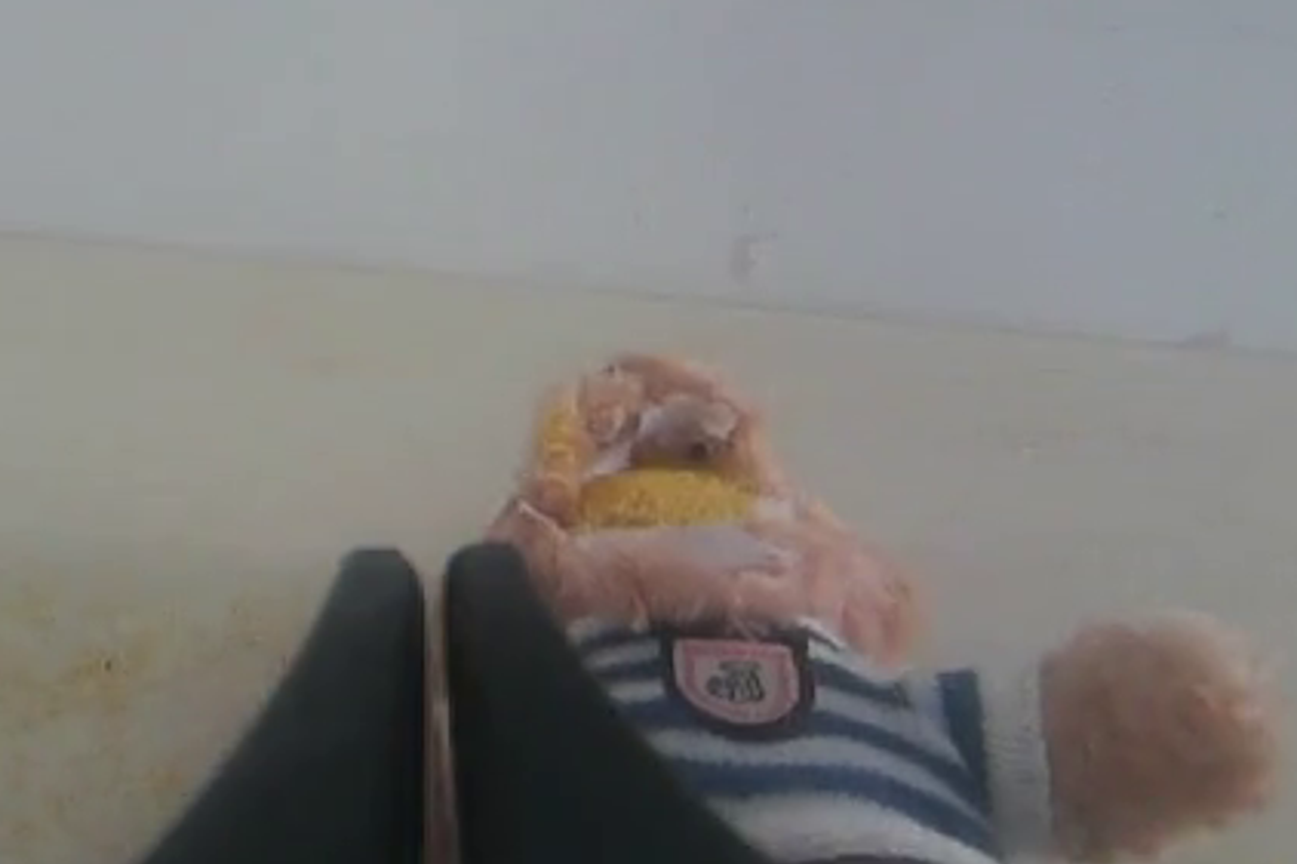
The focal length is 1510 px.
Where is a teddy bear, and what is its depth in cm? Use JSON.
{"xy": [772, 656], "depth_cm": 33.7}
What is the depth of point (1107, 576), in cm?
54.3
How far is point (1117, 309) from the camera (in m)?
0.710
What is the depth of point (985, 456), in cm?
61.5
